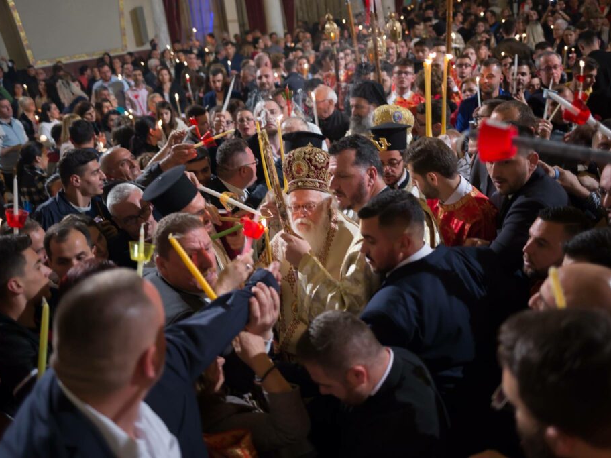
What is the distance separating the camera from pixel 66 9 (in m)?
17.3

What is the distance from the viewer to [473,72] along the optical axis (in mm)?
8473

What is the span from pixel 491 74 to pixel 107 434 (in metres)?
6.25

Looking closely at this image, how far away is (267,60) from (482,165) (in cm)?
587

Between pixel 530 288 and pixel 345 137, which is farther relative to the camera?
pixel 345 137

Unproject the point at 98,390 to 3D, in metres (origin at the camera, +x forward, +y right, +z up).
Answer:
(1.52, -0.51, -0.40)

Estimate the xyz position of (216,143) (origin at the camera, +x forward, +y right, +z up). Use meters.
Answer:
(6.22, -0.89, 0.86)

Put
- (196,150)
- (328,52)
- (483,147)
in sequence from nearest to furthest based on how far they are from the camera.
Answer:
(483,147), (196,150), (328,52)

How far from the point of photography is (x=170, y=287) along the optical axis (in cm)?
258

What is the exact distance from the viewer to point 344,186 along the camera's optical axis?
348 centimetres

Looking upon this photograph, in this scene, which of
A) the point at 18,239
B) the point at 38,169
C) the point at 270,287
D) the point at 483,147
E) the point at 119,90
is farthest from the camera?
the point at 119,90

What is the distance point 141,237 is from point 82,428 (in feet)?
2.21

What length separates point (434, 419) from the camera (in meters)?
2.10

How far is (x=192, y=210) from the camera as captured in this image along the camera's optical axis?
3.50 meters

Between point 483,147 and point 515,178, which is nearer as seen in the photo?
point 483,147

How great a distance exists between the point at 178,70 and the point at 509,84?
7.93 metres

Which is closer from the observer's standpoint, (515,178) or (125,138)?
(515,178)

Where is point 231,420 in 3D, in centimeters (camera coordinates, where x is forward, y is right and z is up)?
(230, -28, -71)

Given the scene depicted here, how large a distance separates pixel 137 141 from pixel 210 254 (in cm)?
498

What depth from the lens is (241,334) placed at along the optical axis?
91.7 inches

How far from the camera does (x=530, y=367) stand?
1.37m

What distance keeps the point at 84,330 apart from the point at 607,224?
271 cm

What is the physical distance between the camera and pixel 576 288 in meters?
1.88
